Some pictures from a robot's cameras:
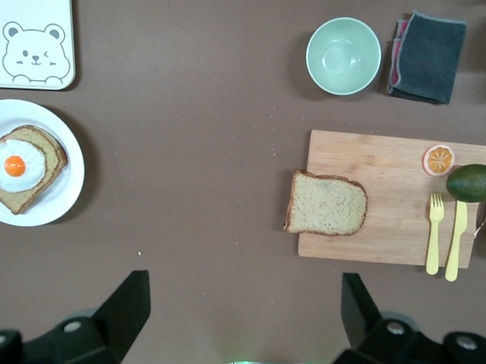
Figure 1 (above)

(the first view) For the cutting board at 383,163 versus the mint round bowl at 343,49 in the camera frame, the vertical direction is down.
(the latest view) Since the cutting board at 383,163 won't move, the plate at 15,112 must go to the right in the image to meet it.
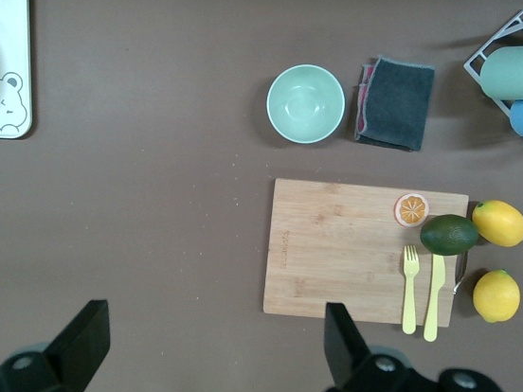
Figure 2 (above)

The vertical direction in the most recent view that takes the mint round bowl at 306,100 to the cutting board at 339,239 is down.
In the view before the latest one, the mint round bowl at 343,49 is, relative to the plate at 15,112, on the right.
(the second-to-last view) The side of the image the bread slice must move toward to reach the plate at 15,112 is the left.
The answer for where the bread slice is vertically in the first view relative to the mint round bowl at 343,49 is down.
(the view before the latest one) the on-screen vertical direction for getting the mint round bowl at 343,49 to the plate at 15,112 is down
